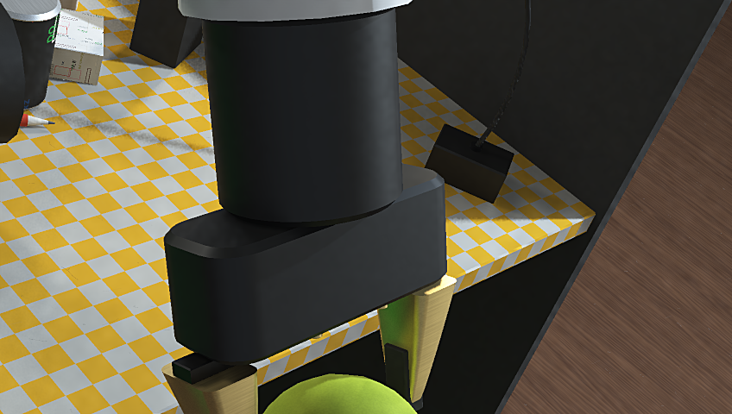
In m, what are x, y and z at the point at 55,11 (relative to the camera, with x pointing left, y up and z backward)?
(0.294, 0.185, -1.068)

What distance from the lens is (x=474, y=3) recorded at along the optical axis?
1.345m

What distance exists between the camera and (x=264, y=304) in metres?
0.380

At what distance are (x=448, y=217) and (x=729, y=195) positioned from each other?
2.338 metres

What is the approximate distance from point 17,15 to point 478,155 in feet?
1.642

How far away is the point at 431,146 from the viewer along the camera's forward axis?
4.274ft

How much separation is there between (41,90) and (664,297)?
6.607 ft

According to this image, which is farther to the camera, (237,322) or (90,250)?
(90,250)

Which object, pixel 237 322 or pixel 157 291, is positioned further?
pixel 157 291

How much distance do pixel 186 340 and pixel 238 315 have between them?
0.028 m

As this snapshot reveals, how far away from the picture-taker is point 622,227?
299.1cm

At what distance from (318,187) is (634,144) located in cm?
92.0

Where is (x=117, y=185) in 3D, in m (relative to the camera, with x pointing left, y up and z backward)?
(0.235, 0.020, -1.068)

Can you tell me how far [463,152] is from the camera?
4.047 feet

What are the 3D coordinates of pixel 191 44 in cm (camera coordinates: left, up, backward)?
(19.8, 18.4, -128.1)

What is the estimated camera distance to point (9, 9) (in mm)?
1042

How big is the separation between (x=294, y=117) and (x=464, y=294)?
111.8 centimetres

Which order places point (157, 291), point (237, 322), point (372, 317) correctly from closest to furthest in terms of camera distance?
point (237, 322) → point (157, 291) → point (372, 317)

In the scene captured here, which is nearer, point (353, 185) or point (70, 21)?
point (353, 185)

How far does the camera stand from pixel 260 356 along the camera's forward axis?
0.383 metres

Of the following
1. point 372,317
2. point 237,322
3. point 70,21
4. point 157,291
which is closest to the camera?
point 237,322

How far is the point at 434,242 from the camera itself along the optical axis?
0.437 m

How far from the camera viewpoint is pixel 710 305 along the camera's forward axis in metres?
2.826
